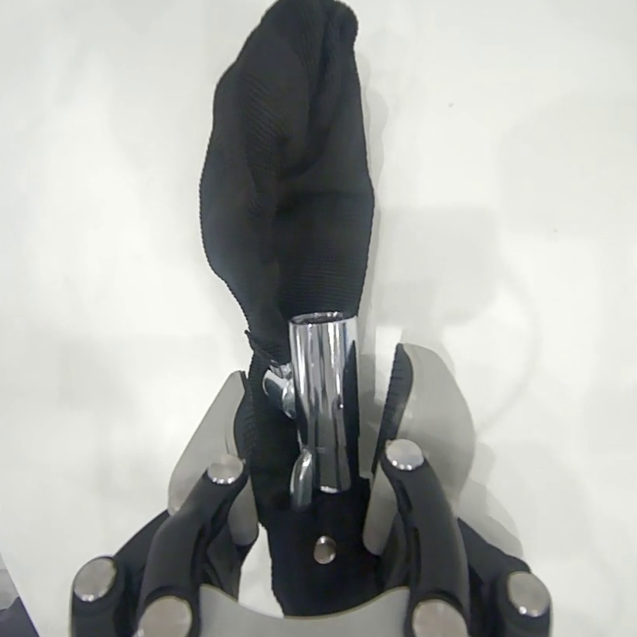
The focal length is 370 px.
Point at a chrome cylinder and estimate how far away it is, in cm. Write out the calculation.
Position in the image: (322, 339)
Edge pixels: (323, 313), (325, 491)
Size in pixels = sqrt((325 - 323)**2 + (491 - 313)**2) = 178 px
True size ~ 5.2 cm
Distance from the camera = focal length * true size / size in pixels = 370 * 5.2 / 178 = 10.8 cm
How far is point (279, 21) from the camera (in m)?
0.096
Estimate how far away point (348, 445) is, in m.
0.107
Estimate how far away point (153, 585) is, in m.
0.063
